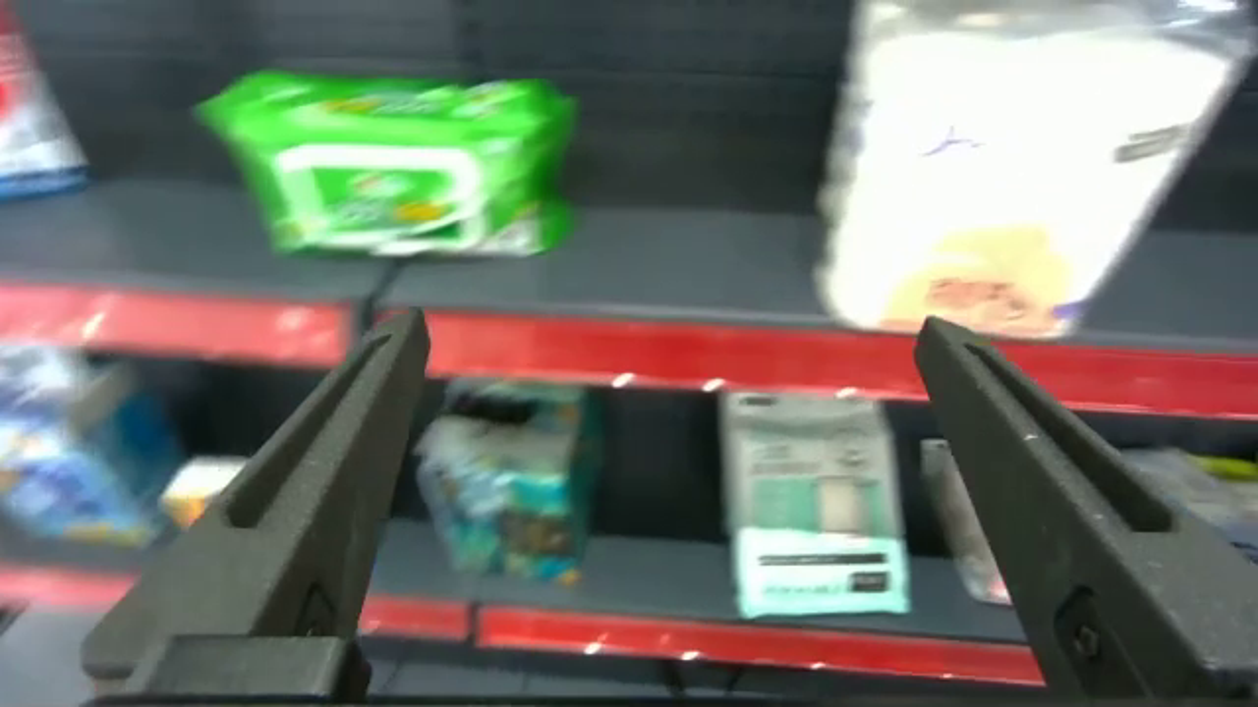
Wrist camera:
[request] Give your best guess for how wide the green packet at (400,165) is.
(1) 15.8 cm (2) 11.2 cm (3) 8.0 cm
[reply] 2
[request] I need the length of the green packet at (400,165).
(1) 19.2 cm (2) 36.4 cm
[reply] 1
